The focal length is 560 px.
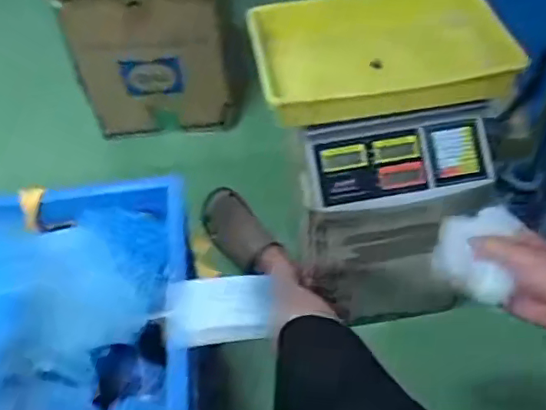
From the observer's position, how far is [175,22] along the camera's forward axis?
1395 millimetres

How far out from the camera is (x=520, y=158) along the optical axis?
1.36m

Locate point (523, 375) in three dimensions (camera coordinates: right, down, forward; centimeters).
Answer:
(53.1, 36.0, 117.3)

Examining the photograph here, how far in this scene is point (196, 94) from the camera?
1.48 metres

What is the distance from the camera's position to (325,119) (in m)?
0.78

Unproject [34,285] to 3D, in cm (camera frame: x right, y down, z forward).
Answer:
(-29.6, 10.0, 69.9)

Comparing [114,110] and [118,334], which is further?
[114,110]

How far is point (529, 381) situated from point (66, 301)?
96.4 cm

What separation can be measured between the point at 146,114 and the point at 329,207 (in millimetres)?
813

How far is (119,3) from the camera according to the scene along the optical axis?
4.178 ft

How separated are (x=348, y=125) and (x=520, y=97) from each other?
0.80 m

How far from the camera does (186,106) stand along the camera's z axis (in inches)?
59.26

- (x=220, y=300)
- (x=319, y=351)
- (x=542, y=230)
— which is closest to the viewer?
(x=220, y=300)

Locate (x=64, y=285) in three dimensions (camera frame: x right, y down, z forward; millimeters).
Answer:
(-264, 101, 712)

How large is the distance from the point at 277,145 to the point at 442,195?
3.166ft

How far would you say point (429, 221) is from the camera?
90.3 cm

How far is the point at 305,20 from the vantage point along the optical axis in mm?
923

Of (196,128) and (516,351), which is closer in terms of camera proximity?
(516,351)

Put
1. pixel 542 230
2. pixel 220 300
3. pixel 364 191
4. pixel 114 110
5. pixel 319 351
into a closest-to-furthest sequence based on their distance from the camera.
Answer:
pixel 220 300, pixel 319 351, pixel 364 191, pixel 542 230, pixel 114 110

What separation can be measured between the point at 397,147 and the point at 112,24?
2.781 feet

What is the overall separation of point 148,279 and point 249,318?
1.225 ft

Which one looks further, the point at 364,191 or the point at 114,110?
the point at 114,110

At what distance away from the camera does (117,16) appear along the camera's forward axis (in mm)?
1319
